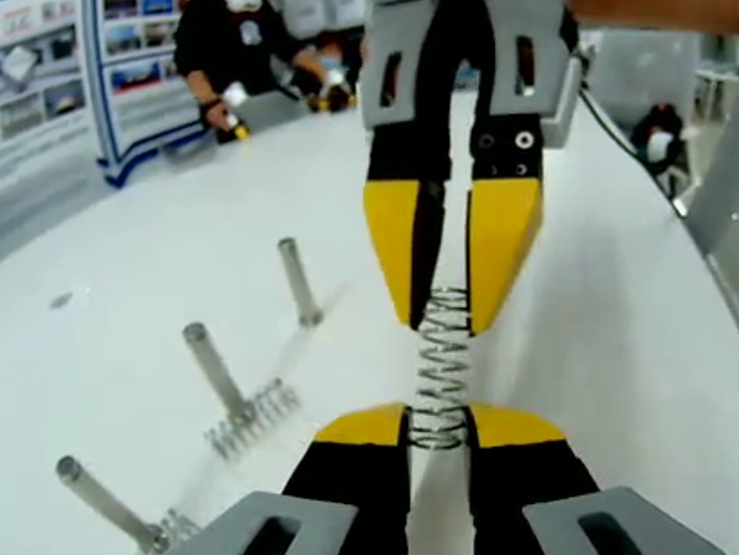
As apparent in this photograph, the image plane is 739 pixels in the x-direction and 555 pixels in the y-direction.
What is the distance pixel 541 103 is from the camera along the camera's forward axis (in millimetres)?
100

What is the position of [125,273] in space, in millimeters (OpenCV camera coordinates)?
(-283, 6, 380)

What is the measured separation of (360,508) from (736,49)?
4.822m

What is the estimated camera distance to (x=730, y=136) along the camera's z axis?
0.201m

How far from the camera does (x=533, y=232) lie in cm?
10.8

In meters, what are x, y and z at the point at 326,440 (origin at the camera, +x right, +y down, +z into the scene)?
(-0.012, 0.041, 0.090)

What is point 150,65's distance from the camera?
71.17 inches

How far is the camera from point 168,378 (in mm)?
221

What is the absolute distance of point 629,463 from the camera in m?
0.117

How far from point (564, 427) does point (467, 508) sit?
0.185 feet

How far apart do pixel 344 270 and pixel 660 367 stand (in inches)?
9.12

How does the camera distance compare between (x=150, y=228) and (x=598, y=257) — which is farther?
(x=150, y=228)

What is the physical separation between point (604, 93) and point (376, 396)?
4.462ft

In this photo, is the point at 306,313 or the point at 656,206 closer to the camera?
the point at 306,313

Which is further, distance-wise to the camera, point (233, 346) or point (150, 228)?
point (150, 228)

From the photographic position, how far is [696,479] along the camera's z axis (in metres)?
0.096

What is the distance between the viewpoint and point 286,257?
0.223 metres

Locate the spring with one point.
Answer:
(439,367)
